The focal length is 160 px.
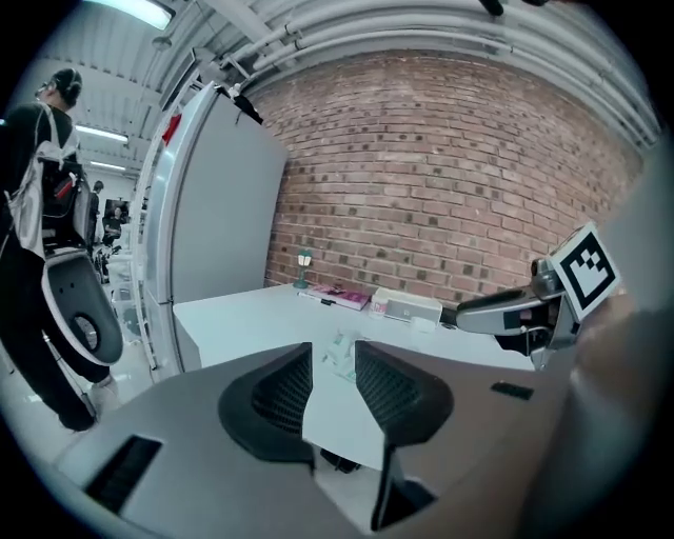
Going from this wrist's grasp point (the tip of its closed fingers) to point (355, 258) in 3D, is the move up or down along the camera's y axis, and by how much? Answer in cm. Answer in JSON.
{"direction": "up", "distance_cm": 9.3}

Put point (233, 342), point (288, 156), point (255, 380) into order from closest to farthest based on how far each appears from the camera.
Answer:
point (255, 380)
point (233, 342)
point (288, 156)

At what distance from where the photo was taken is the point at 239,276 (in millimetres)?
693

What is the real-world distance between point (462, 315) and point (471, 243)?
59.2 cm

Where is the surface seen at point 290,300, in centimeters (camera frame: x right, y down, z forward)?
(-16.5, 12.1, 55.3)

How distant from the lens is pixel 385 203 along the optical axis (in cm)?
67.1

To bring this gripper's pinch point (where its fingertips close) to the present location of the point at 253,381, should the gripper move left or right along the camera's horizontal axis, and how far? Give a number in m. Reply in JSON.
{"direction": "left", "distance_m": 0.045}

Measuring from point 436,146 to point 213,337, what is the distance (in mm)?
1051

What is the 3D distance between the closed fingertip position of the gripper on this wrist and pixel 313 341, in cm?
25.6

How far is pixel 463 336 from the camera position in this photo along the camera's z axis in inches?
16.91

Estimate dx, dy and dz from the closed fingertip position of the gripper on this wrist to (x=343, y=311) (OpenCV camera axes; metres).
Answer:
(0.019, 0.102, 0.438)

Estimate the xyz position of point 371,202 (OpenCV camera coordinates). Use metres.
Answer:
(0.162, -0.298, 0.695)

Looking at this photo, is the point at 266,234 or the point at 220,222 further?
the point at 266,234

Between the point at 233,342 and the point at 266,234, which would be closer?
the point at 233,342

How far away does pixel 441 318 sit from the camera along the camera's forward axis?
1.802 ft

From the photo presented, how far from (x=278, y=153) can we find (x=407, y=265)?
2.851 feet

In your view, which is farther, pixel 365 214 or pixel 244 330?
pixel 365 214

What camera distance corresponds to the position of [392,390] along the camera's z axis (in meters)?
0.069

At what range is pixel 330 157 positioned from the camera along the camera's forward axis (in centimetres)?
75.9

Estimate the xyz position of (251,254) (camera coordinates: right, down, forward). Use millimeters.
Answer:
(-423, -64, 737)

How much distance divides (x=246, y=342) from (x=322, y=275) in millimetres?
542

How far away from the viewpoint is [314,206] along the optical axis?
80.2cm

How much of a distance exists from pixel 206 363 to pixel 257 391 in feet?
0.812

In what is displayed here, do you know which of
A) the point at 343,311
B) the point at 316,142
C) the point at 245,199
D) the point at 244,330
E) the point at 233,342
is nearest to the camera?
the point at 233,342

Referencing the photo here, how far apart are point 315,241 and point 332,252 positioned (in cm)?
11.0

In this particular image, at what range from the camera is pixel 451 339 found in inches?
16.05

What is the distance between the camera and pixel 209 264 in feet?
1.762
